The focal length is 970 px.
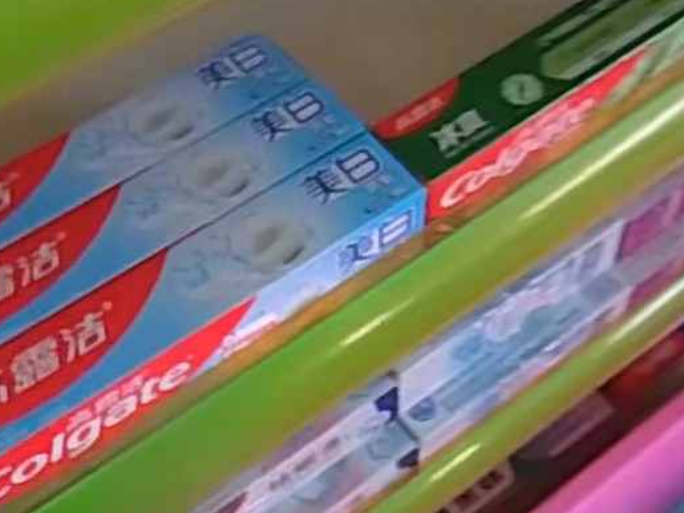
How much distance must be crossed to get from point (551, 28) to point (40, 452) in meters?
0.273

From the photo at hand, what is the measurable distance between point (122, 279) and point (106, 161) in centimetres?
5.7

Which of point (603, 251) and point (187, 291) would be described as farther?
point (603, 251)

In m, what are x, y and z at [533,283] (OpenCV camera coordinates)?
(0.122, 0.017, 0.624)

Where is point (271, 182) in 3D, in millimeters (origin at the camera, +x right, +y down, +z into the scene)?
(-28, -29, 380)

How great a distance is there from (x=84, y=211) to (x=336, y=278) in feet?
0.334

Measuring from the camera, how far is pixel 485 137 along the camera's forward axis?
1.285 ft

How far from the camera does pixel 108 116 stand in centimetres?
40.5

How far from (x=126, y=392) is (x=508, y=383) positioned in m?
0.359

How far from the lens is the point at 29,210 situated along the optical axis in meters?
0.379

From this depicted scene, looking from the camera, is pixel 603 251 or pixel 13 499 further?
pixel 603 251

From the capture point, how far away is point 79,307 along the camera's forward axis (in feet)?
1.161

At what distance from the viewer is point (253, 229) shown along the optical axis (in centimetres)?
36.7

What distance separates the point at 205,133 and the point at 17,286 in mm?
97

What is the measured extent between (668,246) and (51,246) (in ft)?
1.533

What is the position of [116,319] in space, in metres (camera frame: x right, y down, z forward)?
(-0.082, 0.023, 0.350)

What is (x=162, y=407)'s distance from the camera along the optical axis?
0.362 metres

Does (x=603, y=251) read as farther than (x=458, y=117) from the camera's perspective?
Yes

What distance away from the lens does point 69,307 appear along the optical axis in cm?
35.4

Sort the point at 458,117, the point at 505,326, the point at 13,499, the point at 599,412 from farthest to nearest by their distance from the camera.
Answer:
the point at 599,412, the point at 505,326, the point at 458,117, the point at 13,499

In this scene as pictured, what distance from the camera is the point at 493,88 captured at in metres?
0.404

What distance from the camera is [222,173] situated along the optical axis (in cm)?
38.5

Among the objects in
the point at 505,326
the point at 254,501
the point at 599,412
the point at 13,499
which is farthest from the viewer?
the point at 599,412
